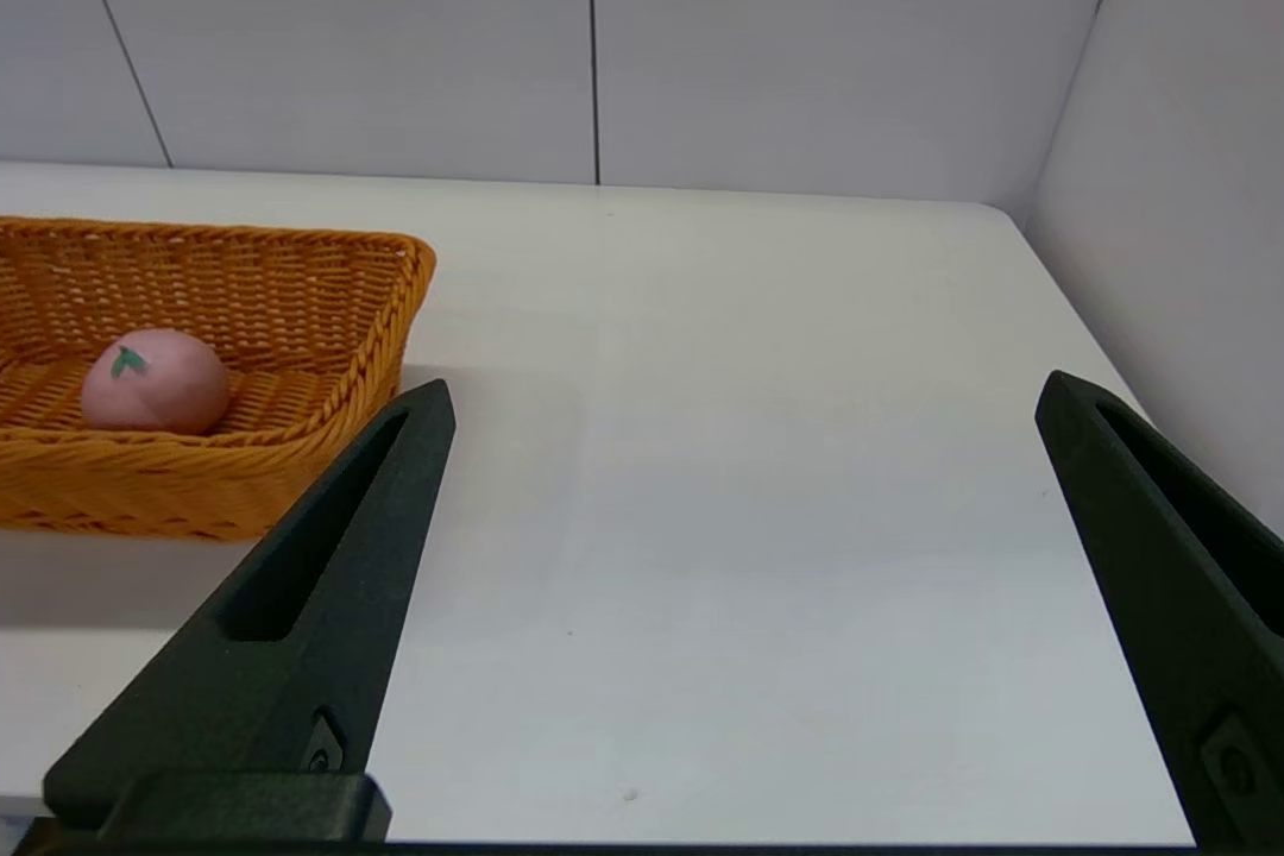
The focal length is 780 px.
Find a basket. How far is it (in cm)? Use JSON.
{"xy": [302, 308], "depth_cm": 42.9}
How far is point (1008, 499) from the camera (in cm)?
39.9
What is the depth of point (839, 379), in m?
0.468
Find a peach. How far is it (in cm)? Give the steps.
Pixel: (156, 381)
Endpoints: (84, 376), (228, 385)
Size in the image = √((228 - 84)² + (385 - 376)²) = 144 px
Physical size ≈ 6.9 cm
Depth = focal length · physical size / size in the image = 780 · 6.9 / 144 = 37.4 cm
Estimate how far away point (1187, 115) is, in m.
0.451
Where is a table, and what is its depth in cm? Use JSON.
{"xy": [743, 499], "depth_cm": 39.1}
